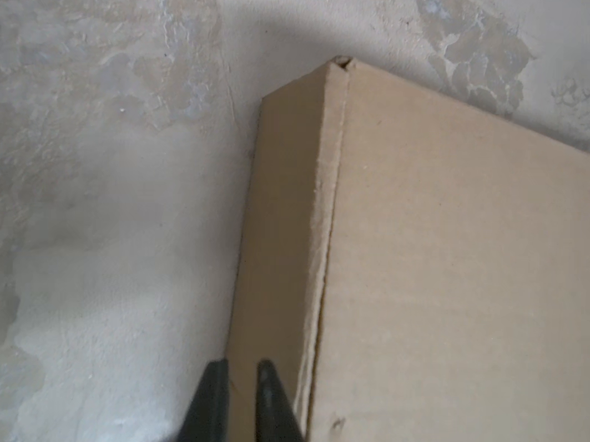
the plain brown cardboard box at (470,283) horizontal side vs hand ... right
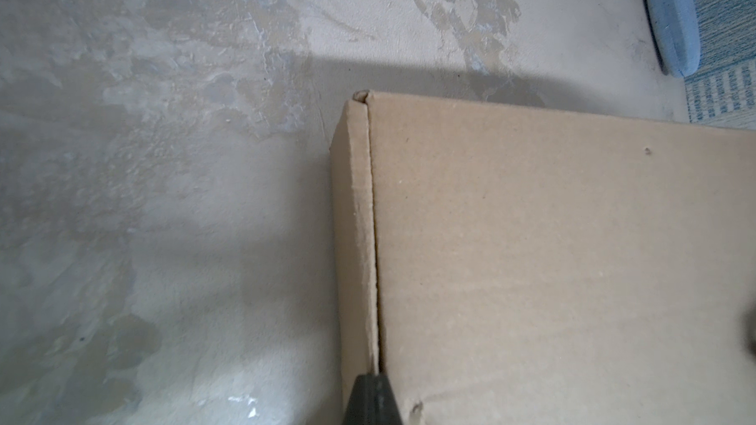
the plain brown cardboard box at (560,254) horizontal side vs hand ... right
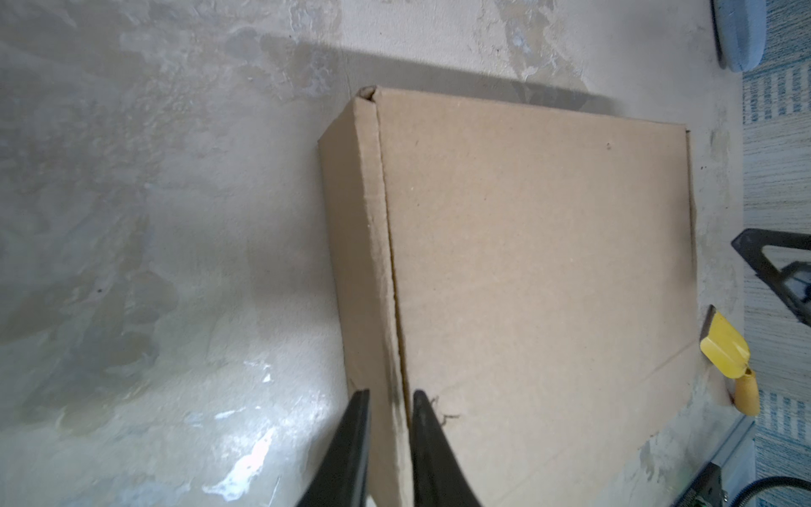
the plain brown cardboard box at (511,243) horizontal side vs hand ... right
